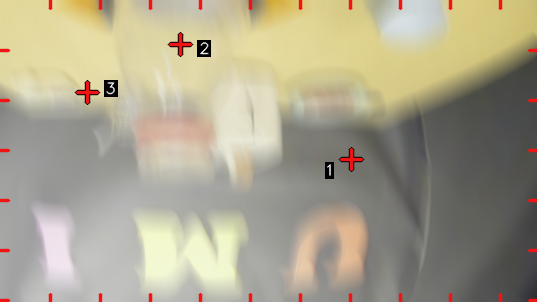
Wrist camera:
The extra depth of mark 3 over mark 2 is 41.0 centimetres.
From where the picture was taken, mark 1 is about 92.2 centimetres away.
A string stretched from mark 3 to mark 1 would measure 83.1 centimetres.
